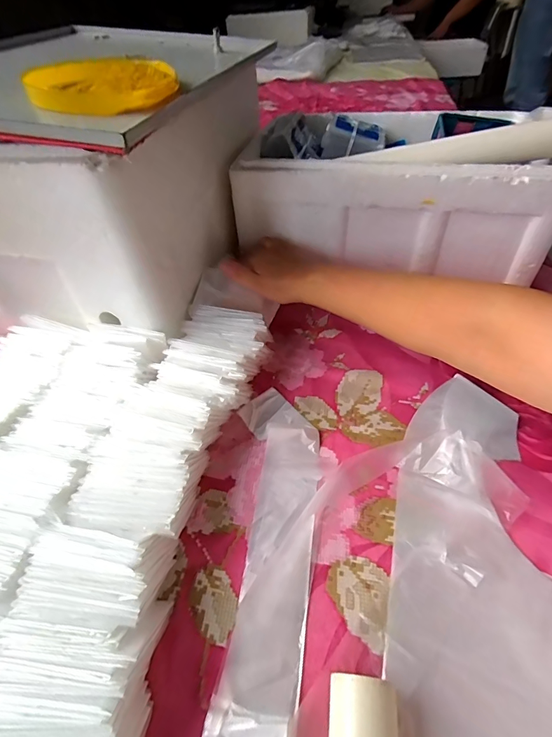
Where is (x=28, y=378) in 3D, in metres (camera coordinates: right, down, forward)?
(-0.254, 0.010, 0.387)

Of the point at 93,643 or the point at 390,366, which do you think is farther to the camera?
the point at 390,366

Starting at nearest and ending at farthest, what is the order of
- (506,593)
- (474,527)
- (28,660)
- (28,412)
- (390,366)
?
(28,660) → (506,593) → (474,527) → (28,412) → (390,366)

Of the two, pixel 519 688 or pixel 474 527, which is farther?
pixel 474 527

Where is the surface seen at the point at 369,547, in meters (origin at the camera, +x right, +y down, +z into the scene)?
(0.077, 0.146, 0.309)

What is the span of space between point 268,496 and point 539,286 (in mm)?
485

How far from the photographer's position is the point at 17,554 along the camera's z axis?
272 millimetres

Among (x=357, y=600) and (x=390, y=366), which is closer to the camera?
(x=357, y=600)

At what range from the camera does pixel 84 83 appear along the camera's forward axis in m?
0.347

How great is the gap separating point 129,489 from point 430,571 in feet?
0.802

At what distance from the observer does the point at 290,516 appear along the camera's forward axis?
328 millimetres

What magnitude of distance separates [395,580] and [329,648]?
0.226ft

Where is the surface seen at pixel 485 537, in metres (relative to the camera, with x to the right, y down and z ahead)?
(0.170, 0.137, 0.305)

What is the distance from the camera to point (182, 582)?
299 millimetres

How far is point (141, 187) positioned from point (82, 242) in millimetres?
73

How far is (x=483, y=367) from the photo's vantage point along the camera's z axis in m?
0.293

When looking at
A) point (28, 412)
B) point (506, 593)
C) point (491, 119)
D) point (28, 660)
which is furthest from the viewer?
point (491, 119)

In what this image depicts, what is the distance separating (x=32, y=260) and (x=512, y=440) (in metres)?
0.499

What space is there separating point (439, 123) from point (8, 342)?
2.056ft

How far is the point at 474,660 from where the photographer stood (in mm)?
255

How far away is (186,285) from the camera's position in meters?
0.425

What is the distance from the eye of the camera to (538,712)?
0.235m

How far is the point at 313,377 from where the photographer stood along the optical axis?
431 millimetres
